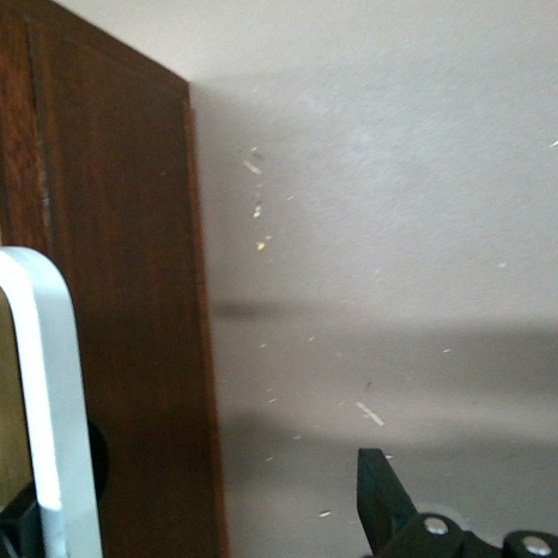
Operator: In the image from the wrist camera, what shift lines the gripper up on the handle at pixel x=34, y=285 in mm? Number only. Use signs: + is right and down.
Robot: -41, -68
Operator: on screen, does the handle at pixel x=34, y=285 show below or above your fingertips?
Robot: above
